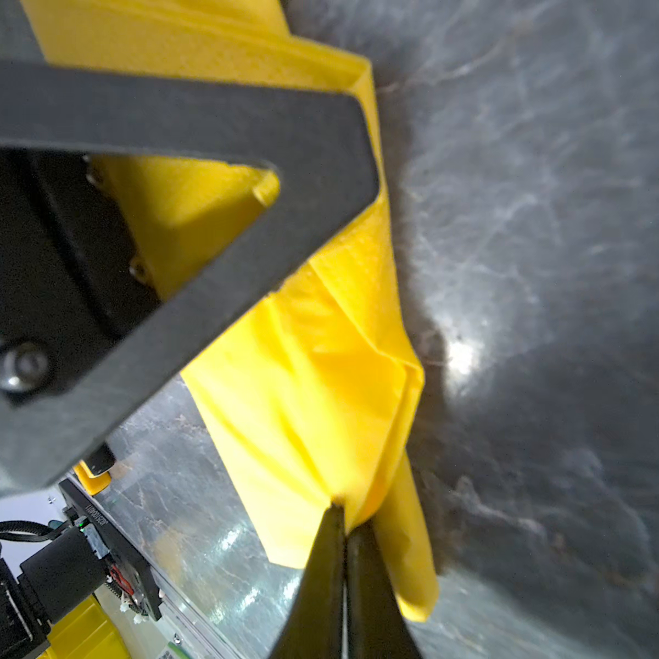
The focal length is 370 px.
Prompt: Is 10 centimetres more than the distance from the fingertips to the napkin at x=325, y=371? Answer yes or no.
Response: yes

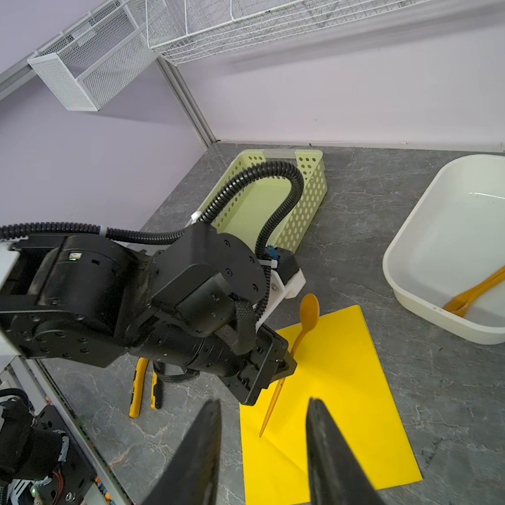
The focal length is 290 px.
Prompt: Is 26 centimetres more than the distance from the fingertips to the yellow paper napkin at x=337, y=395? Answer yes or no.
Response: no

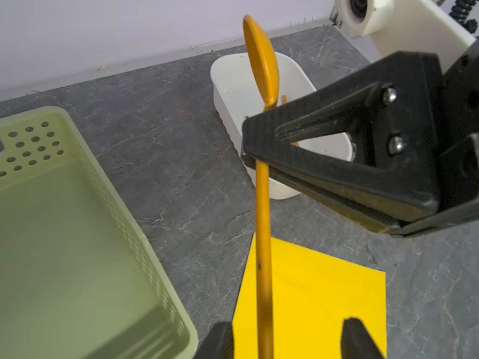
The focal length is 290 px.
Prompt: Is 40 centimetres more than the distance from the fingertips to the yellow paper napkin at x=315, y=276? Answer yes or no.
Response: yes

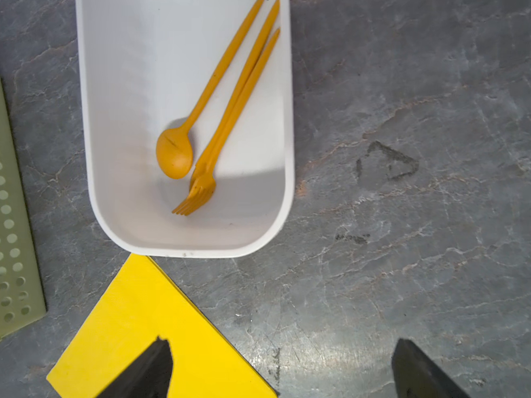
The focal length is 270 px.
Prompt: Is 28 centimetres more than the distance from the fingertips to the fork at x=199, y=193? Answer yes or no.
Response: yes

